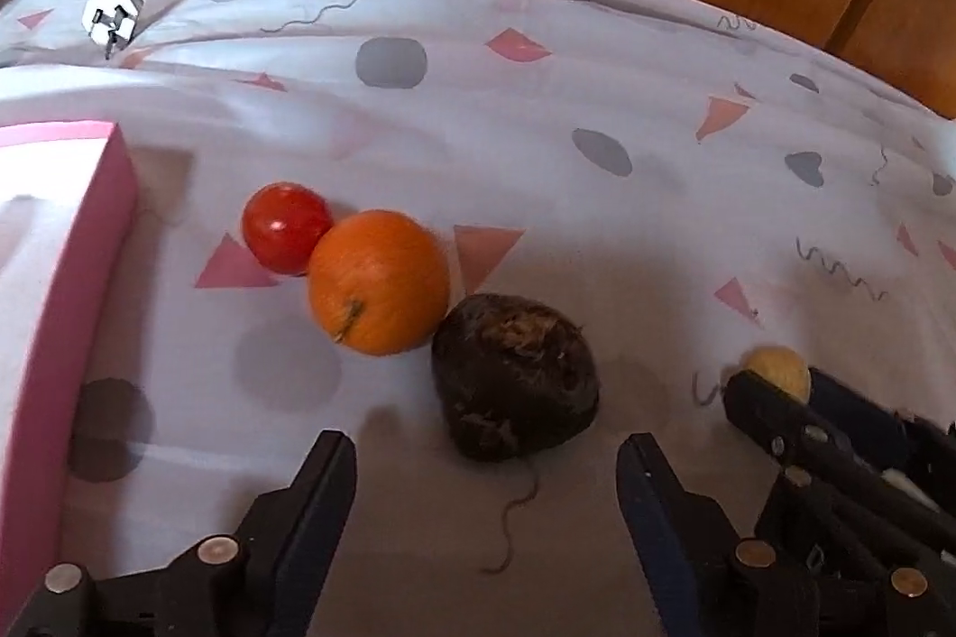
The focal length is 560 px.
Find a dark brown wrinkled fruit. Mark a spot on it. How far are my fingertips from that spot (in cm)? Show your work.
Where the fingertips would meet: pixel (483, 439), depth ~ 13.1 cm
Dark brown wrinkled fruit: pixel (516, 381), depth ~ 13.8 cm
Forward = object depth - fingertip depth = 13.8 - 13.1 = 0.7 cm
Right of the fingertips ~ 0.8 cm
Down from the fingertips ~ -1.3 cm
Distance = sqrt(forward**2 + right**2 + down**2) = sqrt(0.7**2 + 0.8**2 + (-1.3)**2) = 1.7 cm
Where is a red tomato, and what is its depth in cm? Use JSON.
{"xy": [286, 217], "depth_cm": 15.0}
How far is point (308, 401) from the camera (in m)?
0.143
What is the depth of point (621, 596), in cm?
13.0
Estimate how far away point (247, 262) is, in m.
0.164
